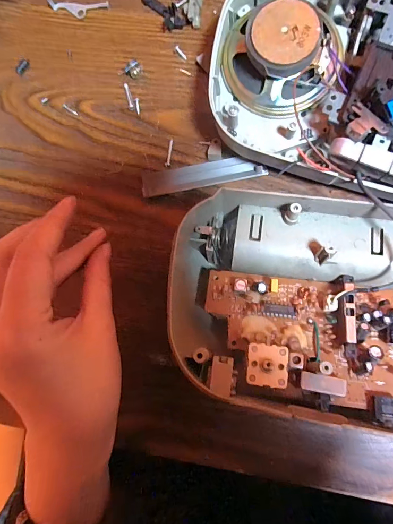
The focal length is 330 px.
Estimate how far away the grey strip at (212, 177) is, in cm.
23.6
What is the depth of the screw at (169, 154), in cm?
23.9
